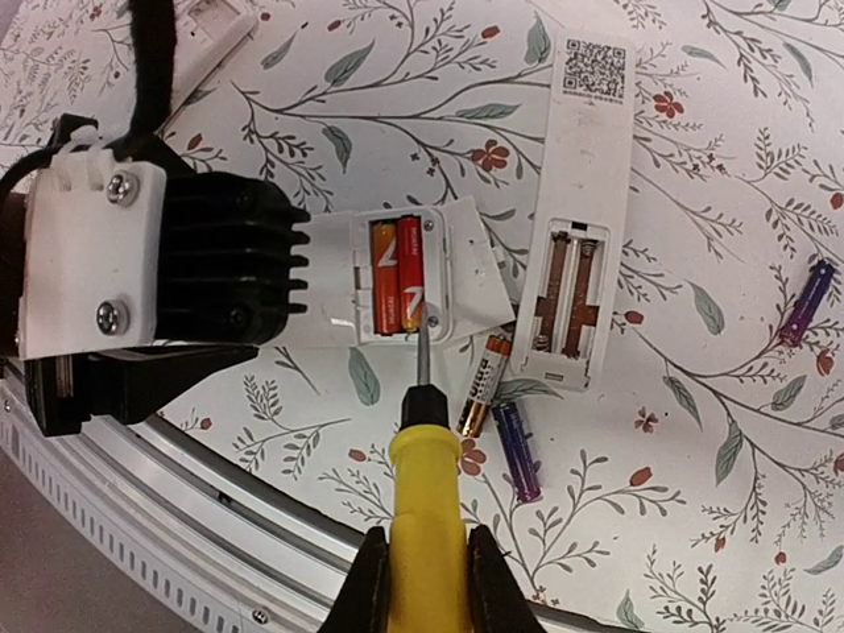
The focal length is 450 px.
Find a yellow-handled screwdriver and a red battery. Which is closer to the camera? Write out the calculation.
Yellow-handled screwdriver: pixel (429, 592), depth ≈ 6.8 cm
Red battery: pixel (412, 267), depth ≈ 17.0 cm
Comparison: 6.8 < 17.0
Closer to the camera: yellow-handled screwdriver
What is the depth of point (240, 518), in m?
0.213
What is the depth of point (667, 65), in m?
0.169
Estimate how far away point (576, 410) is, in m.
0.180
